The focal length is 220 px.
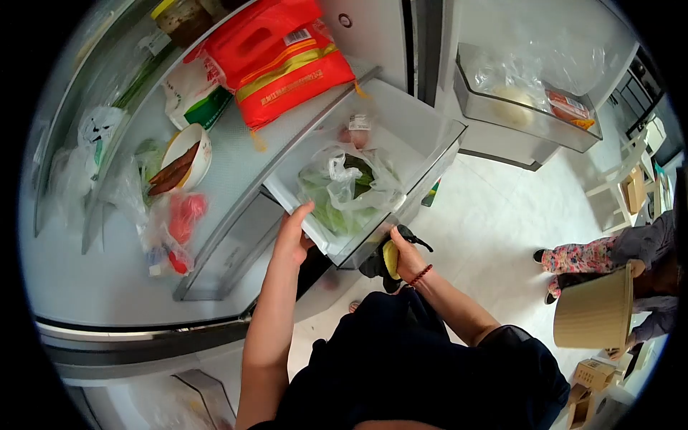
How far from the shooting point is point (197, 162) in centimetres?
38.0

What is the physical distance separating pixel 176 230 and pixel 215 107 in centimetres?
33.2

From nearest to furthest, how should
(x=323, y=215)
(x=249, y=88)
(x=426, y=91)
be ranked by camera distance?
1. (x=249, y=88)
2. (x=426, y=91)
3. (x=323, y=215)

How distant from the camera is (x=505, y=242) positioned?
124.7 centimetres

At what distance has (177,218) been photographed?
0.345 meters

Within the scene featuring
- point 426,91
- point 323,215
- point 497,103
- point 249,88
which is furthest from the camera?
point 323,215

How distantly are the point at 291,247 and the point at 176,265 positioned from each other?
10.65 inches

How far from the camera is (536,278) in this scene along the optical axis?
3.786 ft

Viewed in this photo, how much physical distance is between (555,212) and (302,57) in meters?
2.007

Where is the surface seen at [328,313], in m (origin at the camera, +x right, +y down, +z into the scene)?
(-0.166, 0.650, 1.362)

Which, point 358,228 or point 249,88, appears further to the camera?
point 358,228

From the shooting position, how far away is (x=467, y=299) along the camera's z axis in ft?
1.231

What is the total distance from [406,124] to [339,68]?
8.82 inches

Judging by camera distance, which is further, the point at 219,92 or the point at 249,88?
the point at 219,92

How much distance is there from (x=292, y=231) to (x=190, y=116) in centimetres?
43.2

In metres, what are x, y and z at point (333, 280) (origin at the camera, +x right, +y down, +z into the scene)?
(-0.135, 0.424, 1.397)

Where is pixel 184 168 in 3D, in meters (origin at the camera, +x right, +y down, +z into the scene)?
(-0.384, -0.106, 0.384)

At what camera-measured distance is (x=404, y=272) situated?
1.518 ft

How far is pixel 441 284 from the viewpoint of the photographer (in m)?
0.410

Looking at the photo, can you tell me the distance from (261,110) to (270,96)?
1.40 inches

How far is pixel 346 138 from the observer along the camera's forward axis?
551 millimetres

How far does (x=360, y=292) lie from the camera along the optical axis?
1.479 m
